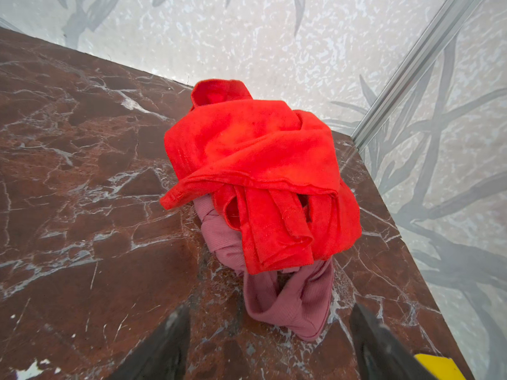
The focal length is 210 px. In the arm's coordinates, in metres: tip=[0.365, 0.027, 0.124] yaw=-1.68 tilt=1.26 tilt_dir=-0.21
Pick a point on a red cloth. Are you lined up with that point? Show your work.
Red cloth: at (249, 151)
Where the gripper would land if lowered vertically: (223, 360)
Gap right in the image ≈ -0.011 m (measured parallel to the ground, though from here the point appears right of the landing spot)
Gap up in the image ≈ 0.122 m
Image right, in the arm's axes = (cos(yaw), sin(yaw)) = (cos(-1.68), sin(-1.68)) = (-0.109, -0.994)
Image up, in the arm's axes = (-sin(yaw), cos(yaw)) = (0.994, -0.109)
Move = gap right · image right + gap up · image up = -0.011 · (-0.109, -0.994) + 0.122 · (0.994, -0.109) = (0.122, -0.002) m
Target = tip + move = (0.365, 0.027) + (0.122, -0.002) = (0.487, 0.025) m
Length of the move = √(0.122² + (-0.002)²) = 0.122 m
Lined up (within 0.02 m)? 0.122 ≥ 0.02, so no
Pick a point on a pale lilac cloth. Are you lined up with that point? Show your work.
Pale lilac cloth: at (296, 309)
Where the gripper would land if lowered vertically: (223, 360)
Gap right in the image ≈ 0.052 m
Gap up in the image ≈ 0.031 m
Image right, in the arm's axes = (cos(yaw), sin(yaw)) = (cos(-1.68), sin(-1.68)) = (-0.109, -0.994)
Image up, in the arm's axes = (-sin(yaw), cos(yaw)) = (0.994, -0.109)
Move = gap right · image right + gap up · image up = 0.052 · (-0.109, -0.994) + 0.031 · (0.994, -0.109) = (0.025, -0.055) m
Target = tip + move = (0.365, 0.027) + (0.025, -0.055) = (0.390, -0.028) m
Length of the move = √(0.025² + (-0.055)²) = 0.060 m
Lined up (within 0.02 m)? 0.060 ≥ 0.02, so no
